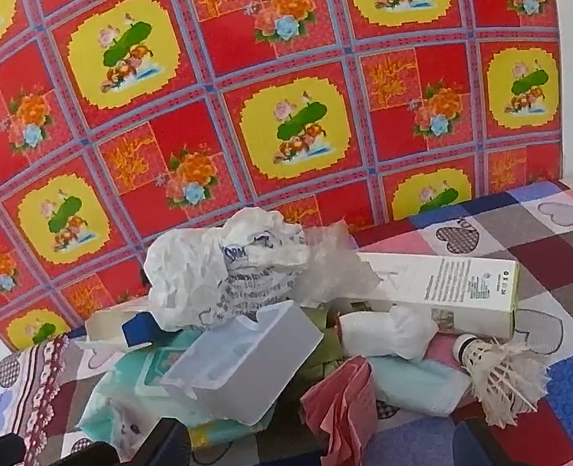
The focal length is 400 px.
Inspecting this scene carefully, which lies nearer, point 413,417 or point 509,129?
point 413,417

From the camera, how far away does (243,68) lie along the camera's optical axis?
397 mm

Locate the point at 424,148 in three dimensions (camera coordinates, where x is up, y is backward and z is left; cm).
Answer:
(10.8, -46.4, -16.3)

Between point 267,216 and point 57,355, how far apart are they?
362mm

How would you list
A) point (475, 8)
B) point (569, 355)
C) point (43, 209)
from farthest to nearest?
point (43, 209) > point (475, 8) > point (569, 355)

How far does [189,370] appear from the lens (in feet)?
0.943

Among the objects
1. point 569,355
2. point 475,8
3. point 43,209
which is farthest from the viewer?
point 43,209

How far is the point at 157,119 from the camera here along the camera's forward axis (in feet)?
1.347

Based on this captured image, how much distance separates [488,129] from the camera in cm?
45.7

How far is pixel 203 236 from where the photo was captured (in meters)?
0.341

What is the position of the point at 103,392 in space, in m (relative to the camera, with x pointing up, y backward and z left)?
(-0.125, -0.293, 0.157)

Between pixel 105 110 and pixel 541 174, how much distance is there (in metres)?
0.565

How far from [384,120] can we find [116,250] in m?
0.355

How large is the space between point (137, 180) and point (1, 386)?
37.5 centimetres

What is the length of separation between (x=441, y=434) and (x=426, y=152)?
33.6 cm

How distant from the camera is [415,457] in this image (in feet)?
0.777

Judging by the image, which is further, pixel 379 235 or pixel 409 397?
pixel 379 235

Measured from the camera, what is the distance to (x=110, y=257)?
47.7cm

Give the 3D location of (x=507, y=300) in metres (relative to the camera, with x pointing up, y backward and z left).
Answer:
(-0.045, -0.264, -0.164)

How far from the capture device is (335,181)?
47.4 centimetres

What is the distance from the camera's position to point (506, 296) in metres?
0.267

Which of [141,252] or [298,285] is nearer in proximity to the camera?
[298,285]
